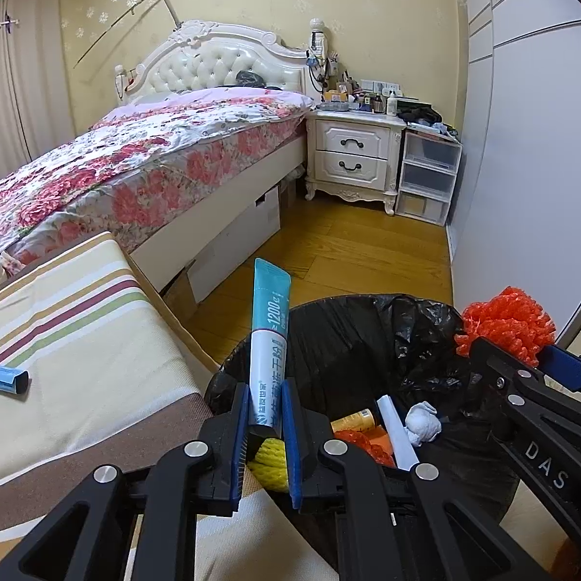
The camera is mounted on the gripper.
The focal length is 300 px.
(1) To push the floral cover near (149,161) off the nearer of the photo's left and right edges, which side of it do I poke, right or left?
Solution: right
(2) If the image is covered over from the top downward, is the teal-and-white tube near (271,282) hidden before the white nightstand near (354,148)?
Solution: no
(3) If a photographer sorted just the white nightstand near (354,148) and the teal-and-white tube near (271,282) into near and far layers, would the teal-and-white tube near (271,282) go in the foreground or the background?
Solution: the foreground
